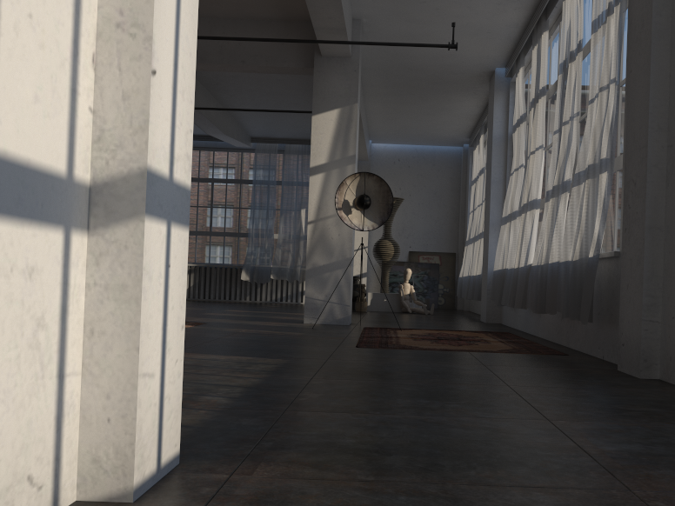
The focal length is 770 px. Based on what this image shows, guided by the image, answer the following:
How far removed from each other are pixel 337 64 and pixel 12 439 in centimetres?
901

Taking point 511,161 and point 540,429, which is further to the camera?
point 511,161

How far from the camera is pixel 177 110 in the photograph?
84.0 inches

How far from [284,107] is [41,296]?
14.1m

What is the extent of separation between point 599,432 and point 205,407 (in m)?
1.60

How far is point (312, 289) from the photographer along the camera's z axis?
9.98 m

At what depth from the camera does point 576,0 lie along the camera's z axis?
7.64m

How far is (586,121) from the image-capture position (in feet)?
22.3

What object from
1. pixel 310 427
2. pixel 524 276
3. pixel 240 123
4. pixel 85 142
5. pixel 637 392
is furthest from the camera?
pixel 240 123

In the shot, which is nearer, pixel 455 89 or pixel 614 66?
pixel 614 66

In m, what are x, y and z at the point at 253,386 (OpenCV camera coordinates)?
(-0.42, 0.68, 3.93)

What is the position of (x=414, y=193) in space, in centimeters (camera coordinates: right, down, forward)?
(189, -146, 1885)

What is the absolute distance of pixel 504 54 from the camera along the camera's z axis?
11179 millimetres

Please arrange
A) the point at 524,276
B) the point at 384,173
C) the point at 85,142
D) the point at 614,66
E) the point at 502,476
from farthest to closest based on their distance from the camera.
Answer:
the point at 384,173
the point at 524,276
the point at 614,66
the point at 502,476
the point at 85,142

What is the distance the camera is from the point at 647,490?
2.04 metres

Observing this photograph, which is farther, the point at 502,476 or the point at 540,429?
the point at 540,429

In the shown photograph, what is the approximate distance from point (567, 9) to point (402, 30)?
2.89 metres

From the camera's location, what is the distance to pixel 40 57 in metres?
1.63

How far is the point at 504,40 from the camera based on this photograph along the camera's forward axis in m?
10.6

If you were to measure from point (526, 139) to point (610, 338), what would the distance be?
5436 mm

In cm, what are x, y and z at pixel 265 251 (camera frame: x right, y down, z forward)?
(-169, -3, 1853)

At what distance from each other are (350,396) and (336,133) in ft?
22.1

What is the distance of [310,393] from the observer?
374 cm
